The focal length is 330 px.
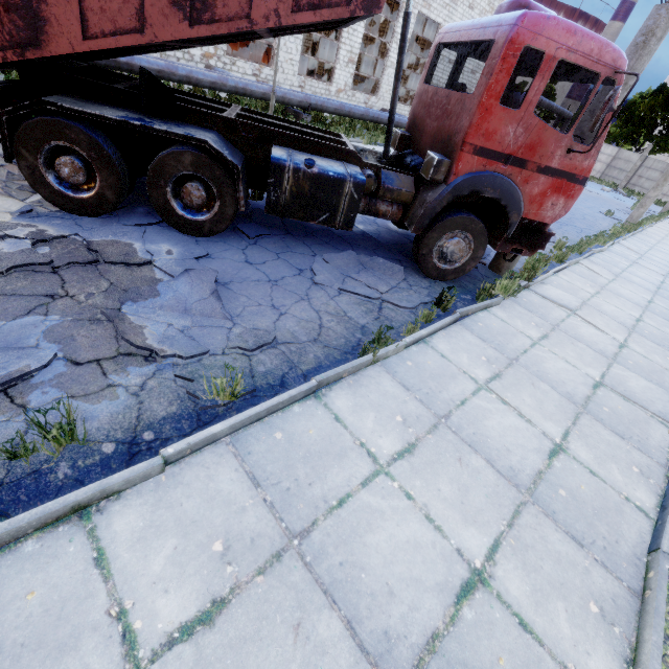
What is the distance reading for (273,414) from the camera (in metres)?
3.15

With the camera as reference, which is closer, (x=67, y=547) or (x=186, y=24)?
(x=67, y=547)

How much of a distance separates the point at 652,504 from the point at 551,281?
5824mm

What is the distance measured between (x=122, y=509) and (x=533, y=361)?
5296 millimetres

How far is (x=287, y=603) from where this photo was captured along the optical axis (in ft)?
6.88

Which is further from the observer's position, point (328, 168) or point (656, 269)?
point (656, 269)

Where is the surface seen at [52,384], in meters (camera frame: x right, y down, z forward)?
(-2.39, 0.42, 2.84)

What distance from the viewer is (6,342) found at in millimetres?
3039

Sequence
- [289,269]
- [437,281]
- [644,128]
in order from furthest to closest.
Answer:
[644,128] → [437,281] → [289,269]

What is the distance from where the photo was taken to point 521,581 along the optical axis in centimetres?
254

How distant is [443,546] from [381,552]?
0.53 metres

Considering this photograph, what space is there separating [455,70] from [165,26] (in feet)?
17.9

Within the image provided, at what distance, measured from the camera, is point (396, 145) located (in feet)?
22.2

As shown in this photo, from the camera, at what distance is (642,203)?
17.2 meters

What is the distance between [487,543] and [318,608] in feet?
4.83

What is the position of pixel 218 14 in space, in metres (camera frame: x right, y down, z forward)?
(-1.25, -3.48, 3.63)

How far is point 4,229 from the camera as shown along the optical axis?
164 inches

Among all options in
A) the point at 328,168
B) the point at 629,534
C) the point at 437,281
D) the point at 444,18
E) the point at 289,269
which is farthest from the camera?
the point at 444,18

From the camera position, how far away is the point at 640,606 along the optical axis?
103 inches

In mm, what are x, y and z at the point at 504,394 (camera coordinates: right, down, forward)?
(2136, 756, 4207)

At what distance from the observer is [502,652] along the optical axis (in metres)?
2.17

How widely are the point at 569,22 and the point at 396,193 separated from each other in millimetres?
2791
